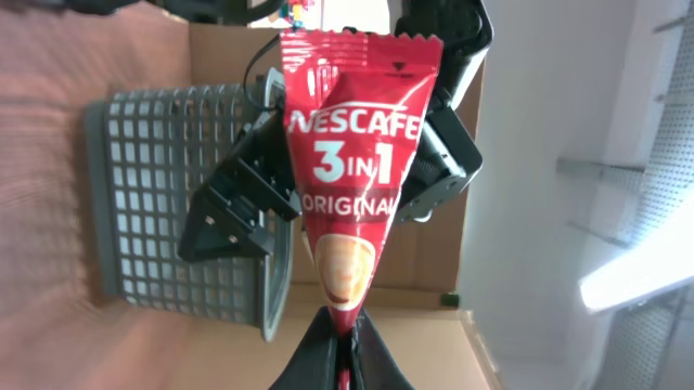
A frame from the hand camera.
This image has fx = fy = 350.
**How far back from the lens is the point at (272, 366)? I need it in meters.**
The depth is 0.85 meters.

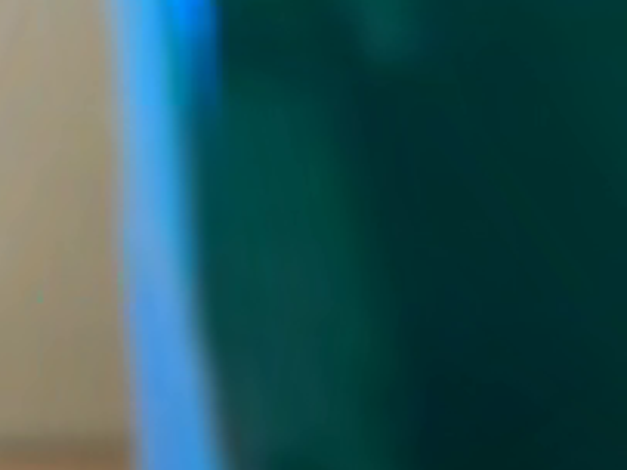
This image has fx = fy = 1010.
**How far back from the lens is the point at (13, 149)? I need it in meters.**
The depth is 0.28 meters.

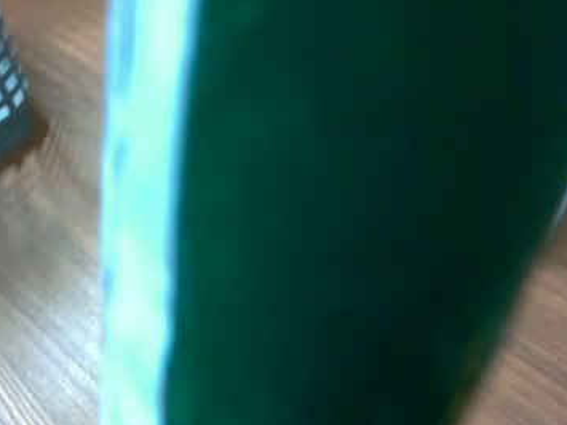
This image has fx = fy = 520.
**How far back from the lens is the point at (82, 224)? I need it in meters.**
The depth is 0.50 meters.

